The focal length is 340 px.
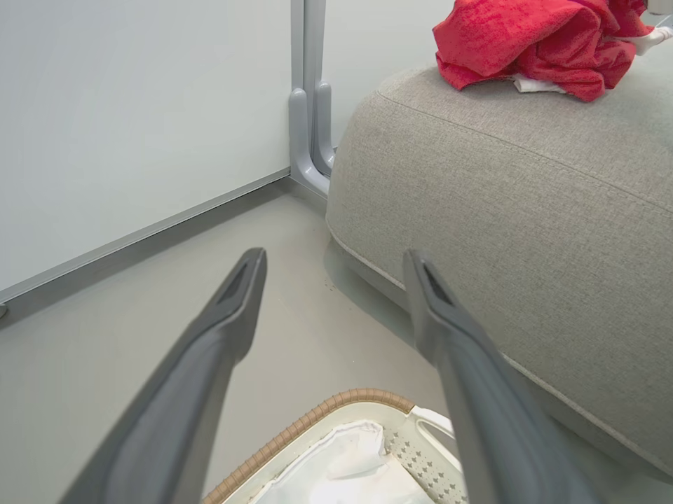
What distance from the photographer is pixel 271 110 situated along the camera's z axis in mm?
657

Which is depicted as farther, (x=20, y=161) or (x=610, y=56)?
(x=20, y=161)

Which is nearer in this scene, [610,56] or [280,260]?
[610,56]

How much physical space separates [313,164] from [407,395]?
0.505 metres

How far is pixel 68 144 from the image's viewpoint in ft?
1.451

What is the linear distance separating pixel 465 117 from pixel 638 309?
242mm

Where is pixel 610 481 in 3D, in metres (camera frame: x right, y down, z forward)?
(0.358, 0.299, 0.420)

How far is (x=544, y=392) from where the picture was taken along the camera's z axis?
0.384 meters

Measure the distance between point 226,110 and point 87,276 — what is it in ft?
1.281

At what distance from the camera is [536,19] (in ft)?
1.052

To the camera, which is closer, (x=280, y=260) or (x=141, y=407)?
(x=141, y=407)

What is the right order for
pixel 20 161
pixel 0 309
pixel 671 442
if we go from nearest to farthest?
pixel 671 442
pixel 20 161
pixel 0 309

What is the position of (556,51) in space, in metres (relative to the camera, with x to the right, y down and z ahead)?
(0.216, -0.197, 0.338)

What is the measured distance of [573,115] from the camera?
1.127ft

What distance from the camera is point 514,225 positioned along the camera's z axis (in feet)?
1.113

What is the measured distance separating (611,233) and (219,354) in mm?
344

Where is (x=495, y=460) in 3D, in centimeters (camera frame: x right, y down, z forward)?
(3.0, 3.9, 6.2)

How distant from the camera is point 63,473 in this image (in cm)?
37.0

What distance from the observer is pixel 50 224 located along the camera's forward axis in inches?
18.64

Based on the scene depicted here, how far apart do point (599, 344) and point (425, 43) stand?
831 mm

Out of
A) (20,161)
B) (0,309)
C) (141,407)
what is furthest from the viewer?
(0,309)

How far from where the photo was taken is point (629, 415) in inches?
12.79

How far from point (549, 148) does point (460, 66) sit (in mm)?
140
